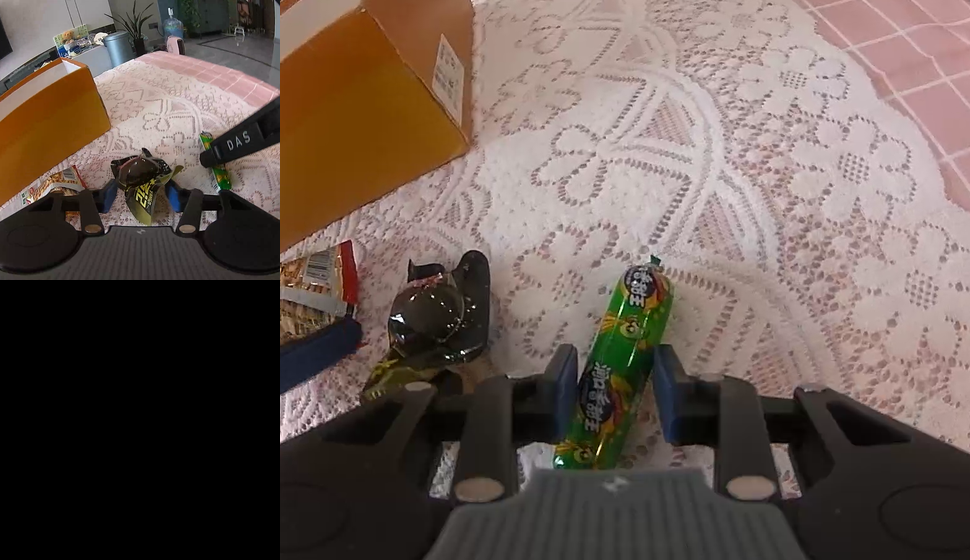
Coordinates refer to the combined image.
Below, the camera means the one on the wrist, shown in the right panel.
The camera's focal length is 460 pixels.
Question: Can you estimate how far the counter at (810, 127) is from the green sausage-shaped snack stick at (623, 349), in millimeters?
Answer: About 143mm

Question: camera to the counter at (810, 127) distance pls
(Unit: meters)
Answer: About 0.202m

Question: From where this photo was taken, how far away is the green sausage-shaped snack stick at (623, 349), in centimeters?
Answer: About 14.0cm

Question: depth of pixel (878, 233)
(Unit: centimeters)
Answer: About 17.3cm

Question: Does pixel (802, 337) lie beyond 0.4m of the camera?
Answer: No

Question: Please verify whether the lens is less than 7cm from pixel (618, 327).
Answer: No

